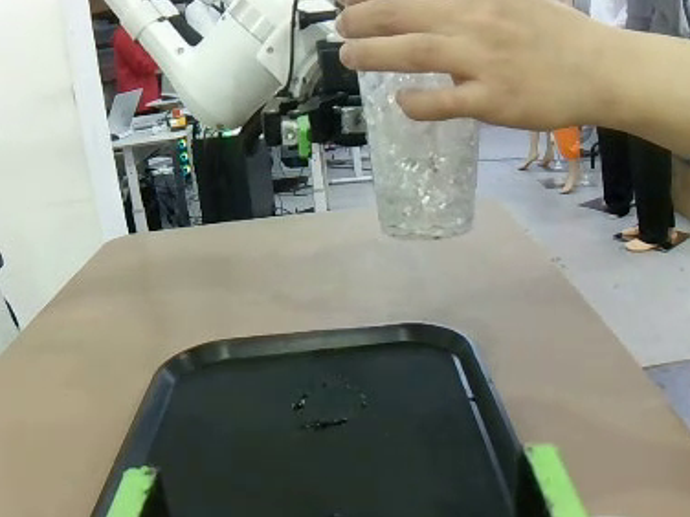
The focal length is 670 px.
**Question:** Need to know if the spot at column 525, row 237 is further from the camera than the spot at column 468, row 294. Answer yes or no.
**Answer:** yes

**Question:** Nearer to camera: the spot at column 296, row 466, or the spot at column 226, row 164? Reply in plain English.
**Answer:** The spot at column 296, row 466 sits closer.

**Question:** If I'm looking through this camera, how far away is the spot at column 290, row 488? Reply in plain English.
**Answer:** It's roughly 388 millimeters from the lens.

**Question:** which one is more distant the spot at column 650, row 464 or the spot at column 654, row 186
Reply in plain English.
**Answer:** The spot at column 654, row 186 is deeper.

